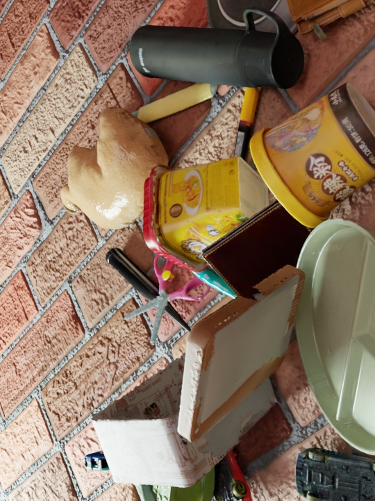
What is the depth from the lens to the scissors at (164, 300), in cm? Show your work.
Edges: (197, 277), (152, 346)
Actual span across the line of sight ≈ 10.7 cm
Span in the image = √((197 − 152)² + (346 − 277)²) = 82 px
Focal length ≈ 640 px
Distance = focal length × actual span ÷ span in the image = 640 × 10.7 ÷ 82 = 83.5 cm
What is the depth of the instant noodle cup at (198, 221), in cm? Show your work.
Edges: (143, 204), (269, 204)
Actual span across the line of sight ≈ 14.8 cm
Span in the image = 269 − 143 = 126 px
Distance = focal length × actual span ÷ span in the image = 640 × 14.8 ÷ 126 = 75.2 cm
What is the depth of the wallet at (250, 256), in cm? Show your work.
Edges: (221, 277), (297, 221)
Actual span across the line of sight ≈ 10.6 cm
Span in the image = √((297 − 221)² + (277 − 221)²) = 94 px
Distance = focal length × actual span ÷ span in the image = 640 × 10.6 ÷ 94 = 72.2 cm
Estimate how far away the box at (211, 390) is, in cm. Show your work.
Edges: (104, 457), (305, 275)
Actual span across the line of sight ≈ 28.9 cm
Span in the image = √((305 − 104)² + (457 − 275)²) = 271 px
Distance = focal length × actual span ÷ span in the image = 640 × 28.9 ÷ 271 = 68.3 cm
